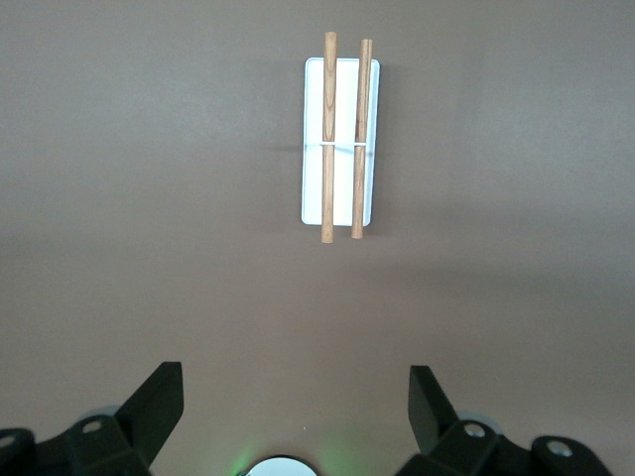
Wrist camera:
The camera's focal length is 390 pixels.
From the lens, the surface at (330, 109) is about 44.1 centimeters away.
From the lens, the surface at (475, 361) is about 64.5 centimeters away.
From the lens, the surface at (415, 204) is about 59.3 centimeters away.
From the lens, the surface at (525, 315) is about 62.7 centimeters away.
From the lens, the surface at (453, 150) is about 57.3 centimeters away.
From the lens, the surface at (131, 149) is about 58.4 centimeters away.
